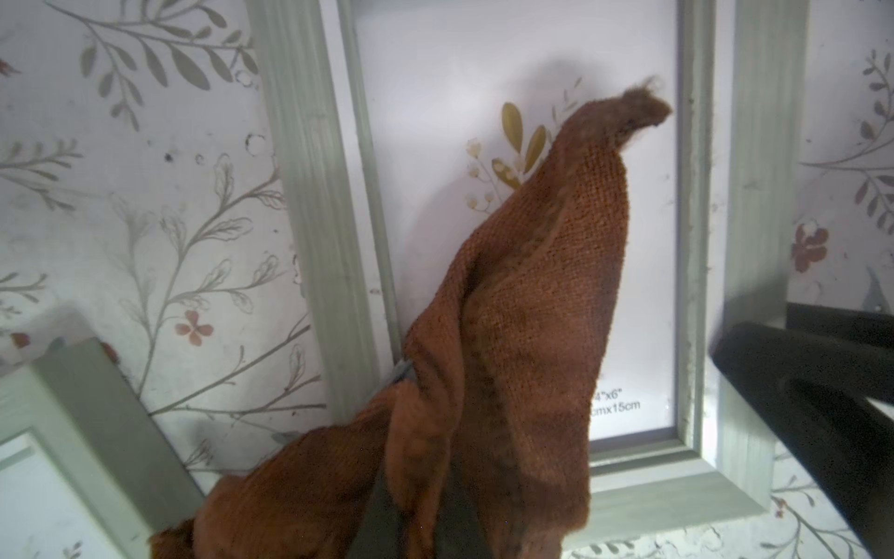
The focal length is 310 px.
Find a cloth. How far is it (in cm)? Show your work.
Pixel: (504, 346)
Edges: (409, 330), (587, 507)
Size in the image = √((587 - 409)² + (507 - 330)²) = 251 px
Actual size ≈ 7.3 cm
Depth = focal length × actual size / size in the image = 310 × 7.3 / 251 = 9.0 cm
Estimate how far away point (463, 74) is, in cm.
9.1
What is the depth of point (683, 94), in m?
0.092
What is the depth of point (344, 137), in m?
0.089
